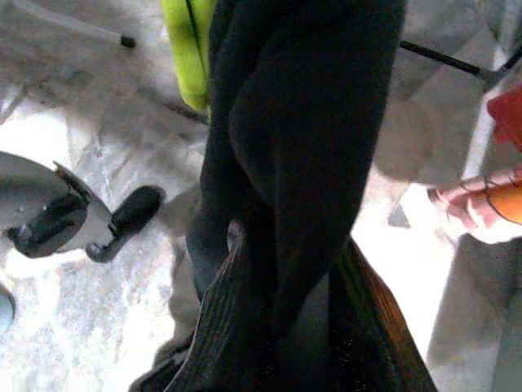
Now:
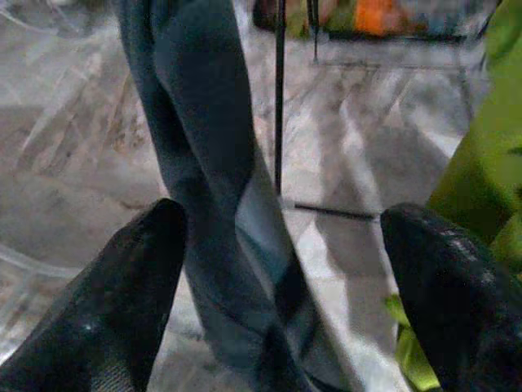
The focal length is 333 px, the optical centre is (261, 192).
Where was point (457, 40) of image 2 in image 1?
out of view
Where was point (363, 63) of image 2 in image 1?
out of view
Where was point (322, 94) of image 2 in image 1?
out of view
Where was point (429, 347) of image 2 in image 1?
on the gripper
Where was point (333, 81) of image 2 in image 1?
out of view
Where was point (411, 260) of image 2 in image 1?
on the gripper
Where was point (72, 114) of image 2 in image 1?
out of view
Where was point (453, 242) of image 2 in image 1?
on the gripper
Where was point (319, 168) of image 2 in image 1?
out of view
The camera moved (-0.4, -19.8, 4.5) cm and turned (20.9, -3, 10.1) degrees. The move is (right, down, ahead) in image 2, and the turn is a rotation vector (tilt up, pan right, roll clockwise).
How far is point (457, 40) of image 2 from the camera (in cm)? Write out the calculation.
Match in image 1: out of view, so can't triangulate
Estimated depth ≈ 103.6 cm
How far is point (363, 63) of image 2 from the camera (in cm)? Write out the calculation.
Match in image 1: out of view, so can't triangulate
Estimated depth ≈ 108.1 cm
